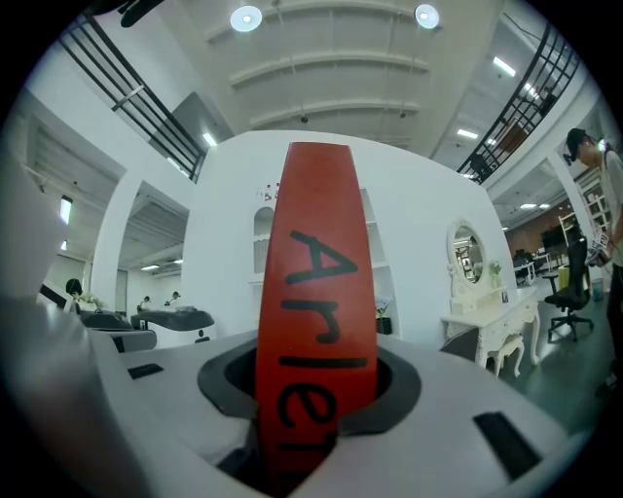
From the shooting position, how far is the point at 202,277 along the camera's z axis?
1353mm

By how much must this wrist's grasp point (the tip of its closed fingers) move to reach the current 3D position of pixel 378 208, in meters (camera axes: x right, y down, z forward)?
(0.657, -0.475, 1.195)

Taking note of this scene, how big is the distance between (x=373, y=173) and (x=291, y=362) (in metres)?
1.781

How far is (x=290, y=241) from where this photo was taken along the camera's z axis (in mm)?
78

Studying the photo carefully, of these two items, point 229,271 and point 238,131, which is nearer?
point 229,271

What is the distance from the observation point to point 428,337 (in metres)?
0.953

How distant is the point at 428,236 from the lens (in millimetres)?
1170

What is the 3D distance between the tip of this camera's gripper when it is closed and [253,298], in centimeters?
101.5

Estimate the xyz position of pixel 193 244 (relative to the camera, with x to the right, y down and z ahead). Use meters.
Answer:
(-1.391, -0.101, 1.503)

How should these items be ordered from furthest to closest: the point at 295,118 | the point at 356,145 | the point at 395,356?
the point at 295,118
the point at 356,145
the point at 395,356

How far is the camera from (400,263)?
1.149 m

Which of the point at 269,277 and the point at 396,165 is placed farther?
the point at 396,165

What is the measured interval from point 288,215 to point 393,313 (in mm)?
1080

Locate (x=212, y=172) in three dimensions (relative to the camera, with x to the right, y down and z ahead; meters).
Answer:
(-1.448, -1.202, 1.821)

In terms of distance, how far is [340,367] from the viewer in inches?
2.19

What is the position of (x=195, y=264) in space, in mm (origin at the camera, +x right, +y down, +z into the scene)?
(-1286, 124, 1421)

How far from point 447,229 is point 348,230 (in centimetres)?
174.8

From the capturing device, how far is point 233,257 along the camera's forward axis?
1345 mm

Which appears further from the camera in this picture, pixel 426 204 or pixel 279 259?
pixel 426 204

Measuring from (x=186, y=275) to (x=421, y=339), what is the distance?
8.034 ft

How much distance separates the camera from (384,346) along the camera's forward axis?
70 mm

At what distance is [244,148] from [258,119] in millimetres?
3061

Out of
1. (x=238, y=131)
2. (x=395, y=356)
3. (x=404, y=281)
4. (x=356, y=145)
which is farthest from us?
(x=238, y=131)

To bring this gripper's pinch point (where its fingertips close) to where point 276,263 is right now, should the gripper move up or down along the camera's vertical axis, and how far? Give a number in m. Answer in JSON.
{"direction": "up", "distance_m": 0.048}

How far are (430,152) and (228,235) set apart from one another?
22.572 feet

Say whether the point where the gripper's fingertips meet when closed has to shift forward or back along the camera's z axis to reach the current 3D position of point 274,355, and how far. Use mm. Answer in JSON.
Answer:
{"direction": "back", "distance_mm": 49}

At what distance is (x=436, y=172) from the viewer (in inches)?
52.76
